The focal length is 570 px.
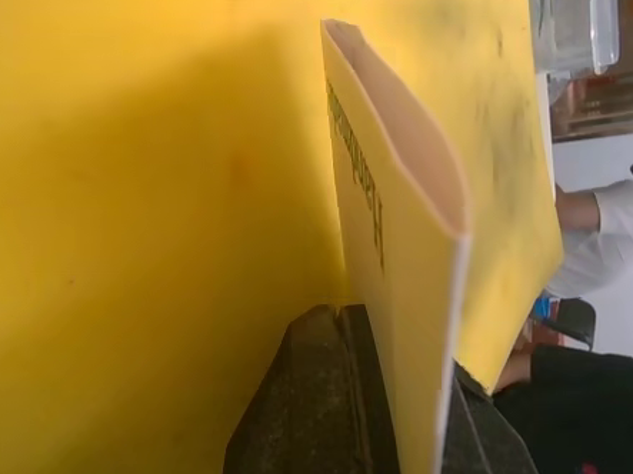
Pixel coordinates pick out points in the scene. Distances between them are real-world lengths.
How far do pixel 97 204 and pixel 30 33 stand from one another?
0.068 feet

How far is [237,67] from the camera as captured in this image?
9.1 centimetres

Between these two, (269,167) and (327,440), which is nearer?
(327,440)

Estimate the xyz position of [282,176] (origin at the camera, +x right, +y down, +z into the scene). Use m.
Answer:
(-0.006, -0.010, 0.098)

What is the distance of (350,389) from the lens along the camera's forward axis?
0.219 feet

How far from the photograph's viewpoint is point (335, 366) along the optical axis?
70mm

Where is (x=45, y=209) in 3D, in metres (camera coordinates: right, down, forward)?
(-0.032, -0.003, 0.065)

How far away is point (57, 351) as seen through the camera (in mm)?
65

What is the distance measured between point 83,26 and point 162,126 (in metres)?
0.01

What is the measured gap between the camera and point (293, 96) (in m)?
0.10

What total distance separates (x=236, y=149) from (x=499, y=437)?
56mm

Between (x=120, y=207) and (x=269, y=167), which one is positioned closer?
(x=120, y=207)

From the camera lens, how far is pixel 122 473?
7.0 centimetres

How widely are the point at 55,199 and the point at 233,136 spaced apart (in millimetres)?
31

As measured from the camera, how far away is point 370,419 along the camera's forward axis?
6.3 centimetres

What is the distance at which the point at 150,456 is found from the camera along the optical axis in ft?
0.24

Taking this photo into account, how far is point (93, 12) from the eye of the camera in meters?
0.07

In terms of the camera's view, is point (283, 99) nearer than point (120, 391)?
No

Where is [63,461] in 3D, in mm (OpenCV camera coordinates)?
(-30, 27, 65)
